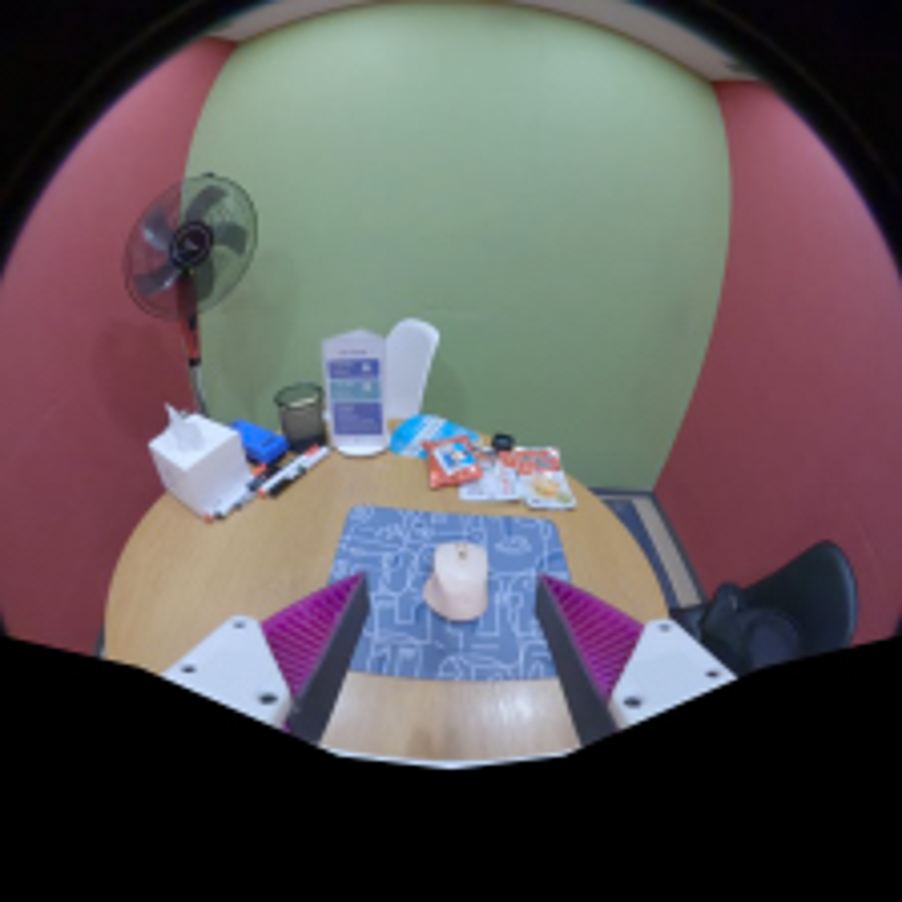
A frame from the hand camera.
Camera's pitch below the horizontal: 34 deg
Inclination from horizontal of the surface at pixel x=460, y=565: 17 deg
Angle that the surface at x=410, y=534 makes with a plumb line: 89 deg
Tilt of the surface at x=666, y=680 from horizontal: 32 deg
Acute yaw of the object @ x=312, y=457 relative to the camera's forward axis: 18 deg
